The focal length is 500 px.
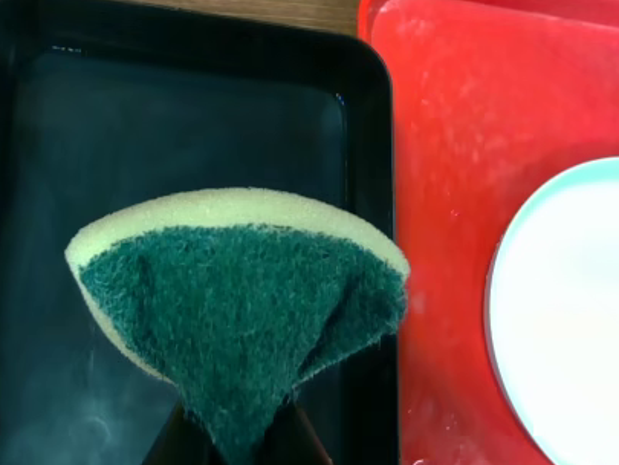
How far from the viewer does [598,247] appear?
314 millimetres

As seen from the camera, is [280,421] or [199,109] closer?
[280,421]

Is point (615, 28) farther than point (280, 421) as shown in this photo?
Yes

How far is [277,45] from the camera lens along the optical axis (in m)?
0.238

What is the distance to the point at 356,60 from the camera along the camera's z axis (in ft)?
0.814

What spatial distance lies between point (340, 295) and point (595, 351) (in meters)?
0.275

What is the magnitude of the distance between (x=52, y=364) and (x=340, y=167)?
6.73 inches

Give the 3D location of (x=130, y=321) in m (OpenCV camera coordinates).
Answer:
(-0.027, 0.014, 0.073)

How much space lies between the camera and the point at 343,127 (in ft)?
0.895

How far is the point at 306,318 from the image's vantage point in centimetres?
7.7

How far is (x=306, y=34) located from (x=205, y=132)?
0.223 ft

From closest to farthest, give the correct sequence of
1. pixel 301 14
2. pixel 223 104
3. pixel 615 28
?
pixel 223 104 → pixel 301 14 → pixel 615 28

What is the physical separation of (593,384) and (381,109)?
0.194 metres

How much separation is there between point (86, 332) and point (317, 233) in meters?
0.177

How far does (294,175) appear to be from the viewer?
260 mm

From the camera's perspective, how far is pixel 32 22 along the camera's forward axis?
20.6 cm

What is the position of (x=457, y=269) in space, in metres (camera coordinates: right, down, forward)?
(0.080, 0.020, 0.285)

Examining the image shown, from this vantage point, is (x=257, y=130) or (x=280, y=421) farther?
(x=257, y=130)

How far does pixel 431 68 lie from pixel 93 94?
19.2cm

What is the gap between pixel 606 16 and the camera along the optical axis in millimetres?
346

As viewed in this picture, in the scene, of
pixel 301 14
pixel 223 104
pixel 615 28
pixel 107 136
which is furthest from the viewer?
pixel 615 28

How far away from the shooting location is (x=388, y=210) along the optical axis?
0.781 ft

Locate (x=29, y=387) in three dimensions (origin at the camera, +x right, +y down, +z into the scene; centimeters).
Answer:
(-12.2, 6.8, 20.2)
